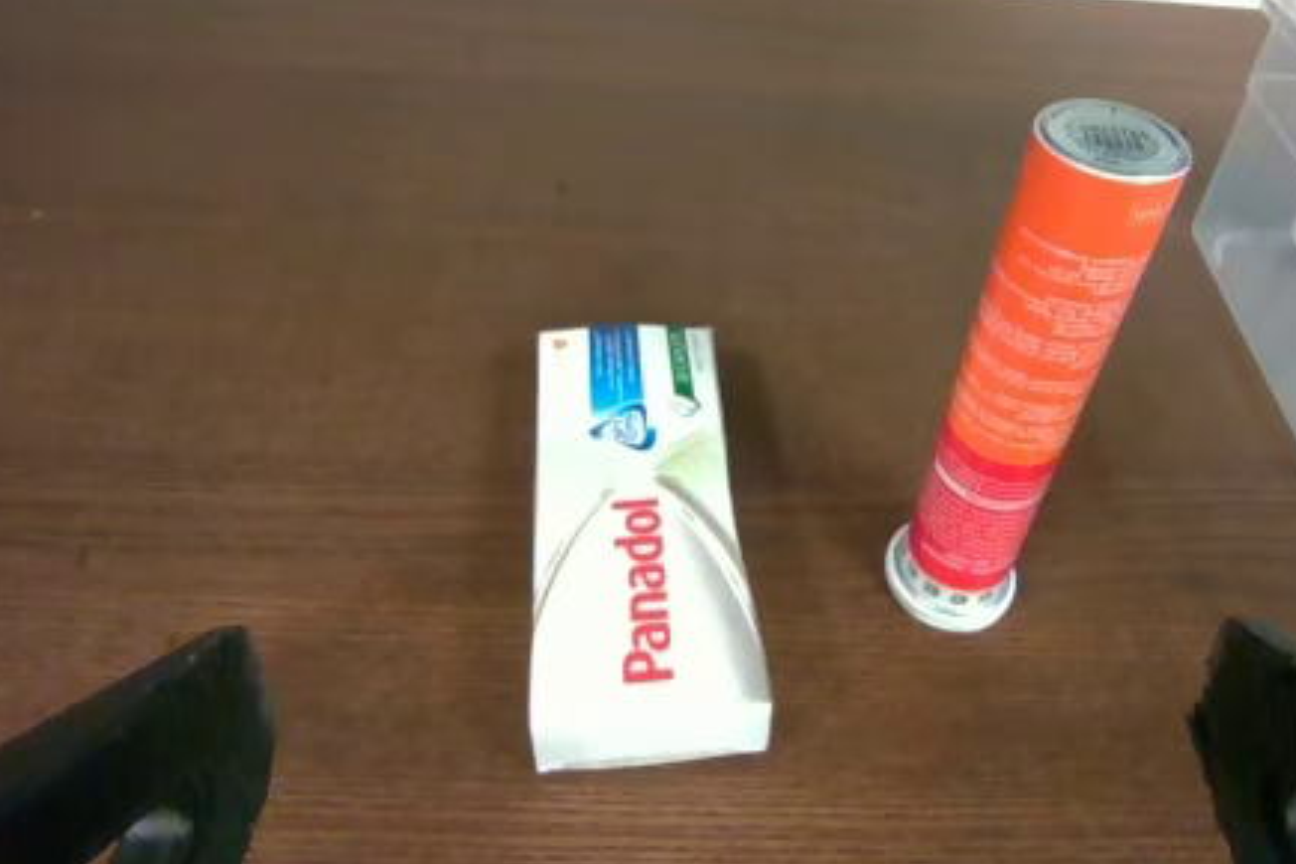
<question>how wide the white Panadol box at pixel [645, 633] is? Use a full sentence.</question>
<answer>To grasp the white Panadol box at pixel [645, 633], the gripper must open about 5 centimeters.</answer>
